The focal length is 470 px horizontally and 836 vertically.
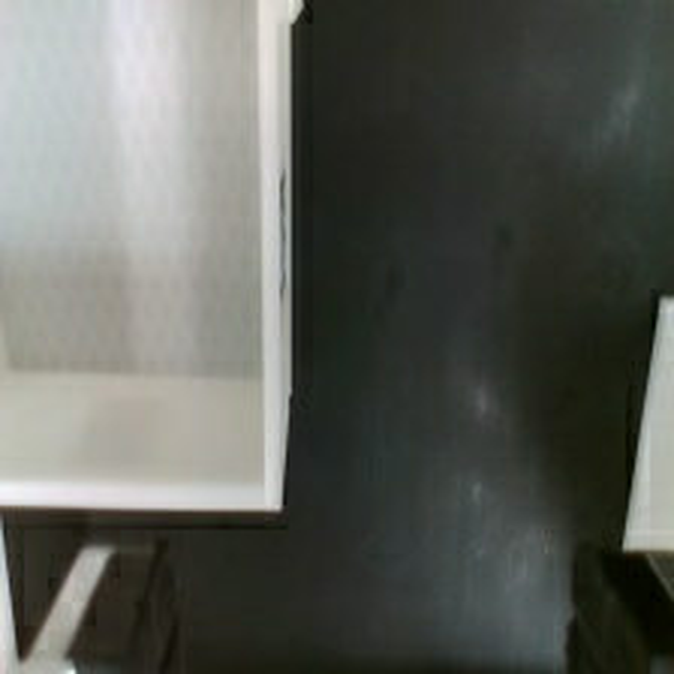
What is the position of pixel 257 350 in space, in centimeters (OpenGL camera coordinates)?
(-3.1, -0.4, -17.3)

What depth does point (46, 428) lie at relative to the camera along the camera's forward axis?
0.501 feet

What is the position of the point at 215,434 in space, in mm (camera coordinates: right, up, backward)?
(-41, -19, -154)

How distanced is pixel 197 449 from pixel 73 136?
70 mm

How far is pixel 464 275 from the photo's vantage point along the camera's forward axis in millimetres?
170

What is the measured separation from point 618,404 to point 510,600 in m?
0.063

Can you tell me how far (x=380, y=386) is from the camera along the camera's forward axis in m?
0.179

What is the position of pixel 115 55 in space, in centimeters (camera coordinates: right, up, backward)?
(-7.1, 4.9, -15.0)

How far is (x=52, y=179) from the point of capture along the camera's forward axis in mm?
157

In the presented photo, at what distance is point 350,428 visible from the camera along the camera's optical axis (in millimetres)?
182

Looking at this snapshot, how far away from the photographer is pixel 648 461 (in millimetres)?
190

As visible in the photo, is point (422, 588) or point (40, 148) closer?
point (40, 148)

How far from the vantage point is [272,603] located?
0.652ft

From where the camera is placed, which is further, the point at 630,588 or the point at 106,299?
the point at 106,299

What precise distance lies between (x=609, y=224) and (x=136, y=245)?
164 mm

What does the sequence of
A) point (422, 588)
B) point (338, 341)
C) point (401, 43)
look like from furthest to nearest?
point (422, 588)
point (338, 341)
point (401, 43)

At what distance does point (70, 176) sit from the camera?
0.157 meters

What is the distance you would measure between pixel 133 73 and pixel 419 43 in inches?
3.58

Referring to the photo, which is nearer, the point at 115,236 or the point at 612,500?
the point at 115,236

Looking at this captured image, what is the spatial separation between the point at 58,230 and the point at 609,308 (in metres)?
0.195

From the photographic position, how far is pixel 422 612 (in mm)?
203

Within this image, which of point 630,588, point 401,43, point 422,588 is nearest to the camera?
point 630,588

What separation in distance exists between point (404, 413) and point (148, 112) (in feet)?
0.352
